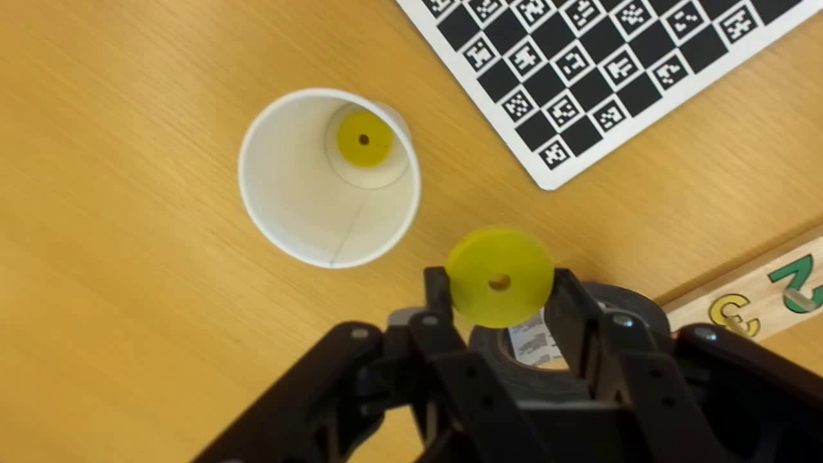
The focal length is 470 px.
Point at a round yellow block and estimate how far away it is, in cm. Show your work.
Position in the image: (498, 264)
Edges: (491, 228), (512, 325)
Size in pixels = √((512 - 491)² + (325 - 228)²) = 99 px
True size ≈ 3.6 cm
Distance from the camera = focal length × true size / size in pixels = 470 × 3.6 / 99 = 17.1 cm
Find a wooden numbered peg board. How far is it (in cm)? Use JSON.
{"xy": [744, 298], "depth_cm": 32.6}
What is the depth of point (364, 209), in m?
0.309
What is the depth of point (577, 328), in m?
0.138
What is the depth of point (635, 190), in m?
0.319
